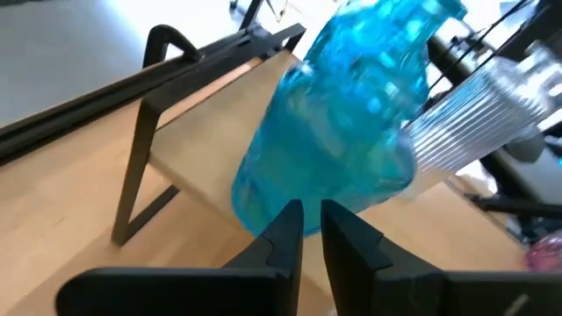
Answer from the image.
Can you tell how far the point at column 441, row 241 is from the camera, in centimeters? 24.7
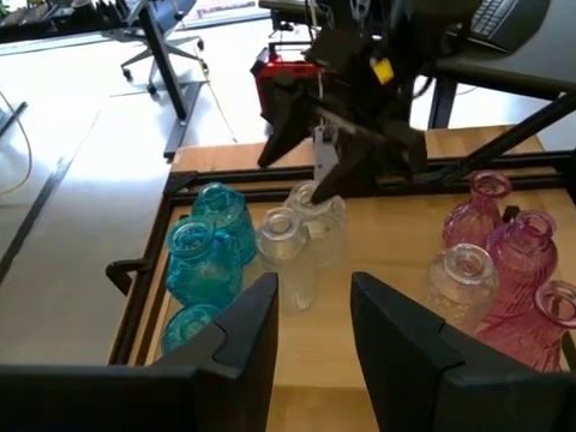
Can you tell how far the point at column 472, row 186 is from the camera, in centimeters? 38.2
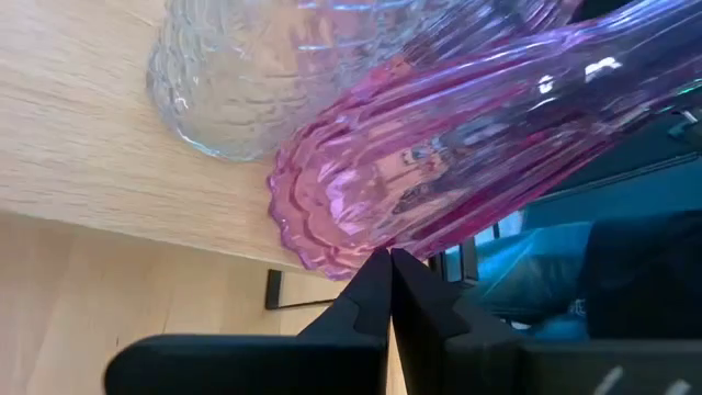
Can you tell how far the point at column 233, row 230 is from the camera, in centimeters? 26.9
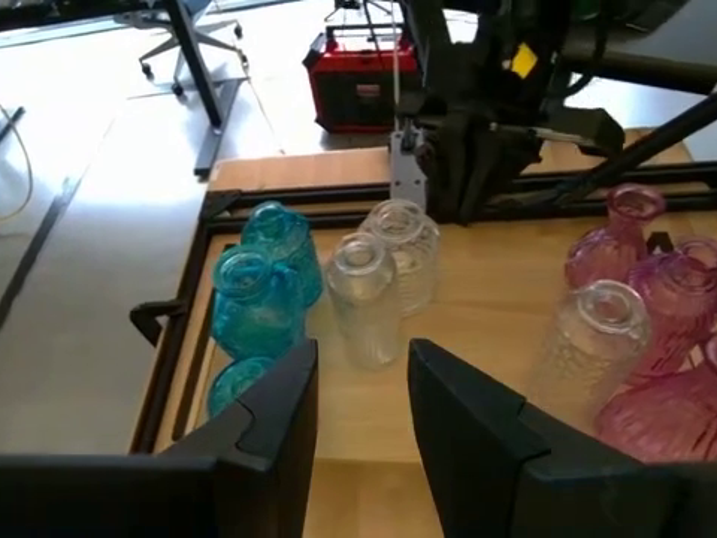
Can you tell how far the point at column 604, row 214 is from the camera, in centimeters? 68.5
